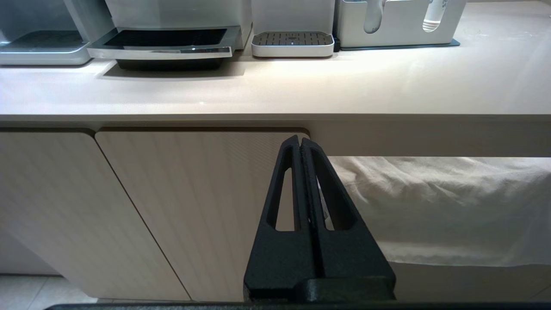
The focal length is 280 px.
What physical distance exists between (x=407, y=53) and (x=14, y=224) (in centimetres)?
111.9

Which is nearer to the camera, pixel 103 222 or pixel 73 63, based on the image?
pixel 73 63

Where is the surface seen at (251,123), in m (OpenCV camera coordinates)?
(-0.044, -0.064, 0.503)

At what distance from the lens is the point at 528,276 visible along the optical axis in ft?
2.838

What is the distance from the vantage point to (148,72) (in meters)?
0.605

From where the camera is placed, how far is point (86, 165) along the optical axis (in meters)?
0.575

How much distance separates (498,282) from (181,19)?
1.192m

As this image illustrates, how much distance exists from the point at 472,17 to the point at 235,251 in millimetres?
977

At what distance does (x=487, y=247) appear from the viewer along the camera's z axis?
31.75 inches

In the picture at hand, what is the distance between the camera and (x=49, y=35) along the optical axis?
0.696 meters

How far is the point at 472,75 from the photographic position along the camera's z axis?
1.844 ft

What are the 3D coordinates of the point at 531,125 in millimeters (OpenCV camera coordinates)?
(432, -58, 473)

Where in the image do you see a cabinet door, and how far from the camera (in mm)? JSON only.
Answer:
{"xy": [194, 206], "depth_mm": 657}

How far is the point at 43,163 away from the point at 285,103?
517 mm

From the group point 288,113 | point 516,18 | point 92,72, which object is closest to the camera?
point 288,113

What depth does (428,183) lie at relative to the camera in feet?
2.565

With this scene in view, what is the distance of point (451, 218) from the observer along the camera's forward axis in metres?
0.795

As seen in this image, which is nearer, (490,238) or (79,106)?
(79,106)
